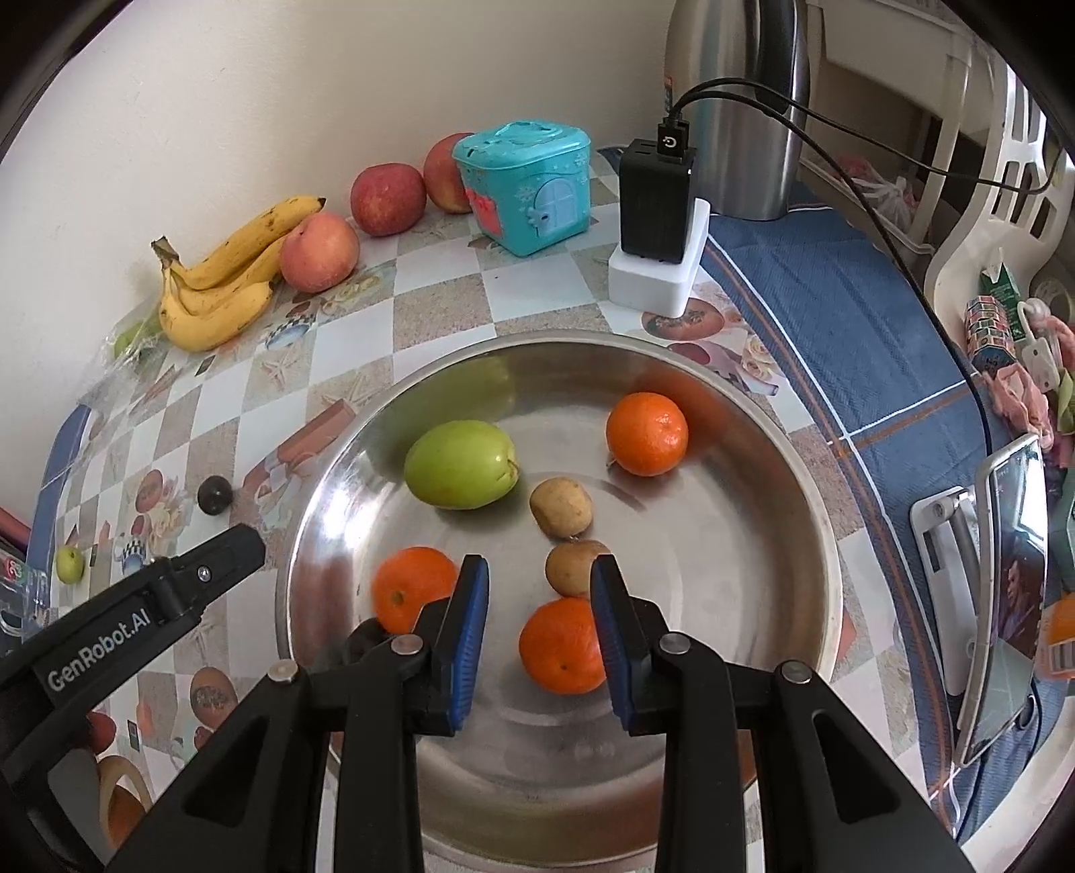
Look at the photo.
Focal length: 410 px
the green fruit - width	5.2 centimetres
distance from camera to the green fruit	16.7 centimetres
